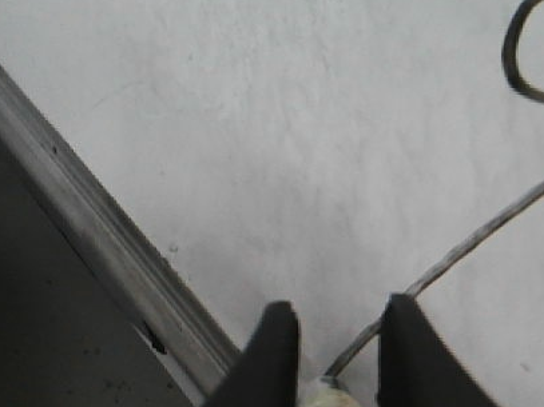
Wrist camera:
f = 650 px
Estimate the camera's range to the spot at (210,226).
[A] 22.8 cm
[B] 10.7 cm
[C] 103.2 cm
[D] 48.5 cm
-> [A]
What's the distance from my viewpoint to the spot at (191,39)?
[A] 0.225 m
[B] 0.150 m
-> [A]
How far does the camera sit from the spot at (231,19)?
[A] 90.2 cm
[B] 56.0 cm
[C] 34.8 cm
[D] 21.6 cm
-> [D]
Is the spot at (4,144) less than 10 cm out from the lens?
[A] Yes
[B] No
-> [B]
